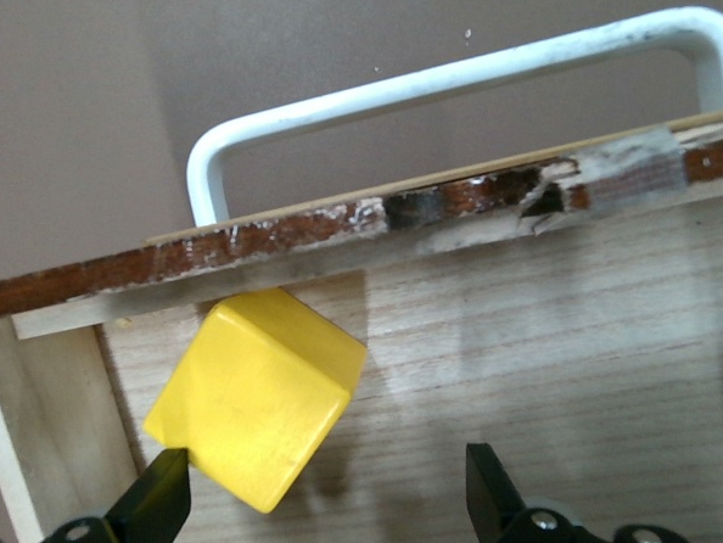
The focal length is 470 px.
depth to the spot at pixel (329, 180): 286 mm
the spot at pixel (478, 507)–the spot at pixel (505, 132) distance: 211 mm
true distance the spot at pixel (71, 314) to the spot at pixel (644, 218): 195 mm
farther of the spot at pixel (478, 507) and the spot at pixel (505, 132): The spot at pixel (505, 132)
closer: the spot at pixel (279, 510) or the spot at pixel (71, 314): The spot at pixel (71, 314)
viewer distance to the spot at pixel (644, 218): 165 mm
est. distance the spot at pixel (279, 510) to the spot at pixel (329, 180): 181 mm
estimated depth of the spot at pixel (671, 339): 171 mm
